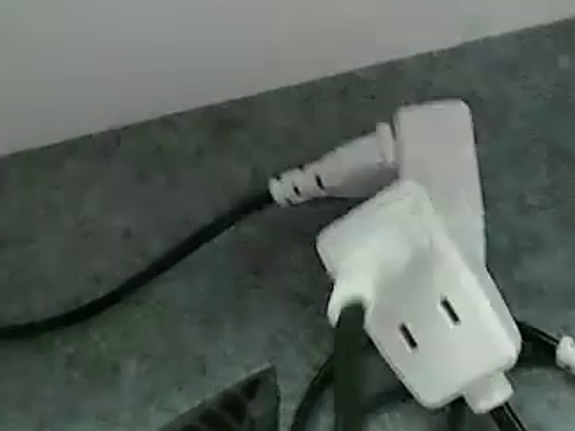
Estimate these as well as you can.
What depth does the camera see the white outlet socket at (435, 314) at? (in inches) Approximately 6.9 inches
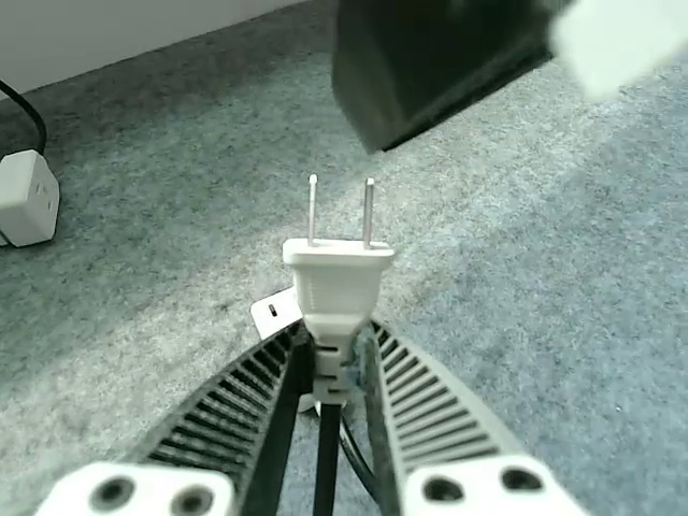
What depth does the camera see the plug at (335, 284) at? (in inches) Approximately 4.7 inches
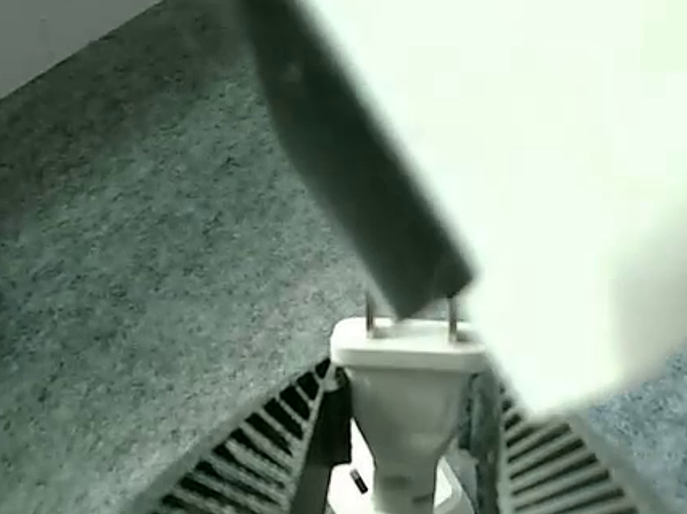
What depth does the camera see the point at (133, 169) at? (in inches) Approximately 12.9 inches
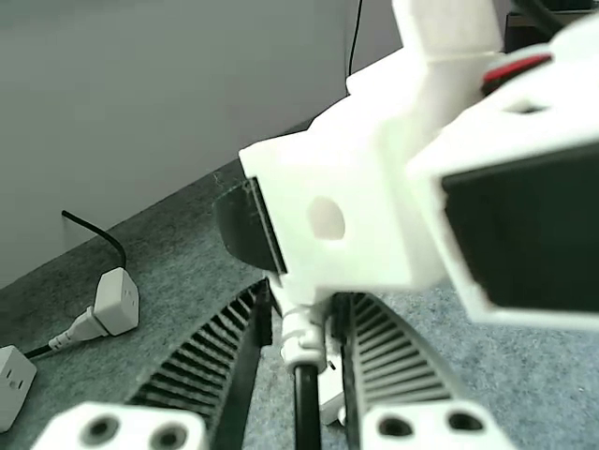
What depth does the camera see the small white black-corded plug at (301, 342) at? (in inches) Approximately 4.4 inches
